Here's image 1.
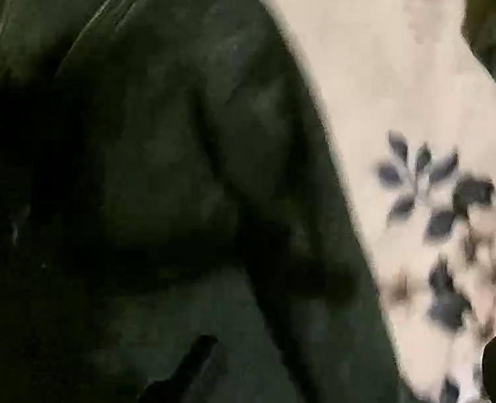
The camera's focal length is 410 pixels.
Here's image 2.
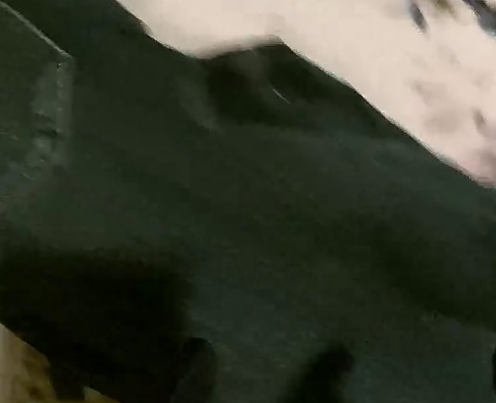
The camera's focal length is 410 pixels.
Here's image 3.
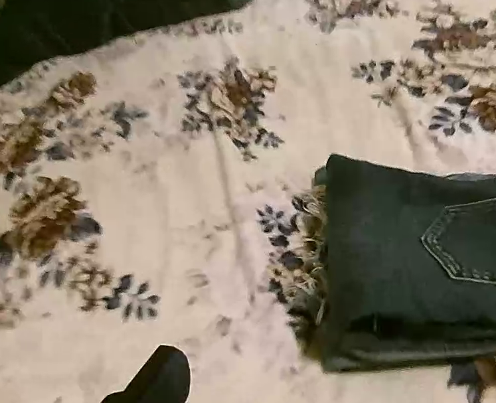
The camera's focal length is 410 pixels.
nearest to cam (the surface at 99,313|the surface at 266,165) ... The surface at 99,313
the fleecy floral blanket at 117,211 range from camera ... 56.2 cm
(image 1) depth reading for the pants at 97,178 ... 21.0 cm
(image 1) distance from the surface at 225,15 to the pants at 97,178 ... 11.3 cm
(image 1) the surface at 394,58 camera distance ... 24.2 cm
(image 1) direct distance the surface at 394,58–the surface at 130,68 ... 16.3 cm
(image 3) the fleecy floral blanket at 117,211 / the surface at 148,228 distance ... 6.5 cm
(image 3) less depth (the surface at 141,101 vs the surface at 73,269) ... The surface at 73,269
